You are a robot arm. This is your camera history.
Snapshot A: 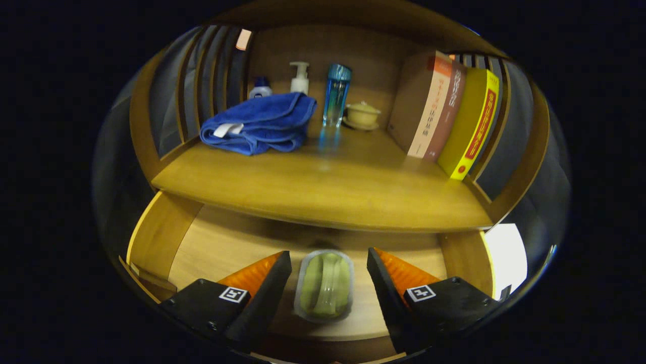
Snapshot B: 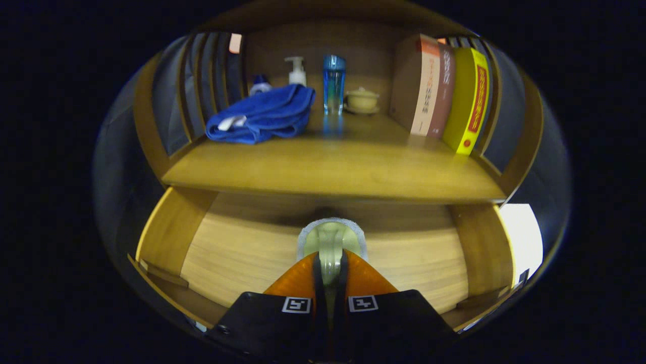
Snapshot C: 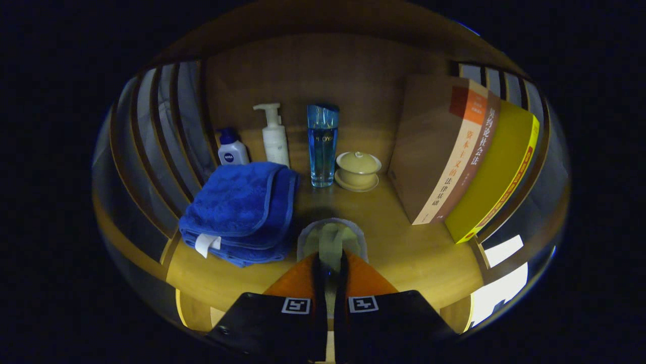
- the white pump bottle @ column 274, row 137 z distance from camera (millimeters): 317
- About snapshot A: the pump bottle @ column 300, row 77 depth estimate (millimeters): 334
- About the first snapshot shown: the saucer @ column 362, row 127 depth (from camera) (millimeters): 375
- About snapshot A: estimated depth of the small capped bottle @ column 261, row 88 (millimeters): 344
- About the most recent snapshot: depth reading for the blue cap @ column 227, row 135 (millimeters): 305
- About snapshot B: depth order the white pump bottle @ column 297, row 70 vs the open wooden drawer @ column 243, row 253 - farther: white pump bottle
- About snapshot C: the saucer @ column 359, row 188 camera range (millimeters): 344
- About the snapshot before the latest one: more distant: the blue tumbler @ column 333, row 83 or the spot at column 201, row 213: blue tumbler @ column 333, row 83
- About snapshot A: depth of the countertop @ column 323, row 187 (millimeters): 199
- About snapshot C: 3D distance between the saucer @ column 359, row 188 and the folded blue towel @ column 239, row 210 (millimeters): 235
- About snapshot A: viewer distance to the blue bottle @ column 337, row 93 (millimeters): 345
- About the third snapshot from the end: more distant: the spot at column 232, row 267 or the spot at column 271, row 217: spot at column 232, row 267
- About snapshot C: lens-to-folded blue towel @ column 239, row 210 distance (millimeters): 210
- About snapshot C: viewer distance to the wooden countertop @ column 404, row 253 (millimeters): 231
